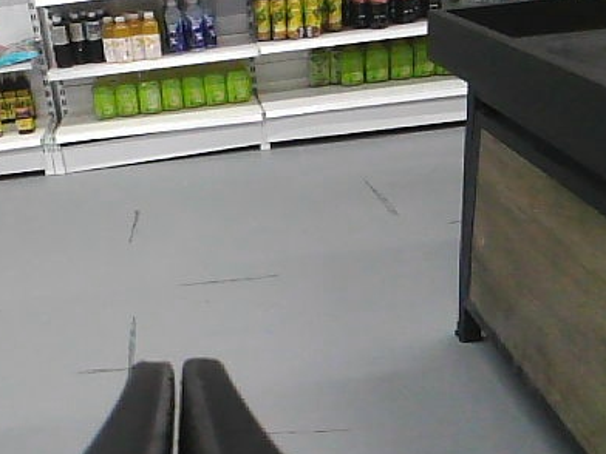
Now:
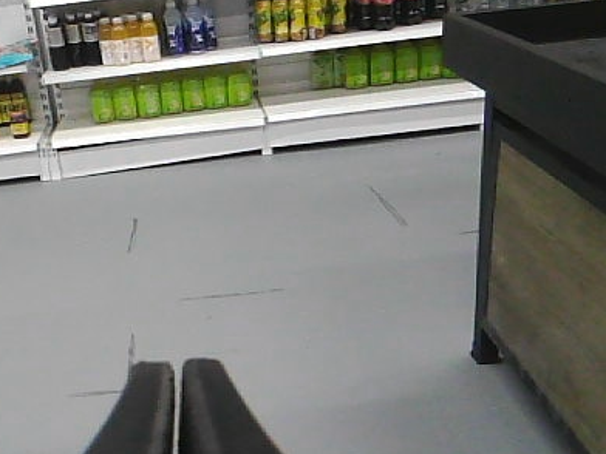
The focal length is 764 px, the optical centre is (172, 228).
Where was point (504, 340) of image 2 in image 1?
[485, 317]
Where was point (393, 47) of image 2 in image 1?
[388, 45]
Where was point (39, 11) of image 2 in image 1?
[43, 10]
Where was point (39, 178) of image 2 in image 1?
[43, 172]
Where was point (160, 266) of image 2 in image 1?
[160, 254]
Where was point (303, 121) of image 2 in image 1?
[300, 116]
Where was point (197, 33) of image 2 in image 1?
[197, 31]
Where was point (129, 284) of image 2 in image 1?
[130, 271]
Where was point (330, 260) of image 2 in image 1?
[324, 248]
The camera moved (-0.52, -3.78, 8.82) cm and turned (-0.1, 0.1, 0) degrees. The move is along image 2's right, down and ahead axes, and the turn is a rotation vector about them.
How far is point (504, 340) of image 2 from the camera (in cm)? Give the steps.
Same point in image 1: (485, 317)
Lens distortion: small
Without the rotation = (485, 317) rotated by (0.1, -0.1, 0) degrees = (483, 316)
Disparity in y = 316 − 340 = -24 px
Pixels from centre = 316 − 228 = 88 px
Depth = (focal length × move down − pixels from centre × move ahead) / disparity = (764 × (-3.78) − 88 × 8.82) / (-24) = (-2887.92 − 776.16) / (-24) = -3664.08 / (-24) = 152.7 cm
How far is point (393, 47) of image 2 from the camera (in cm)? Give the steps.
Same point in image 1: (388, 45)
Lens distortion: small
Without the rotation = (388, 45) rotated by (0.1, -0.1, 0) degrees = (387, 44)
Disparity in x = 387 − 393 = -6 px, too small to triangulate
Depth by eye ≈ 317.1 cm
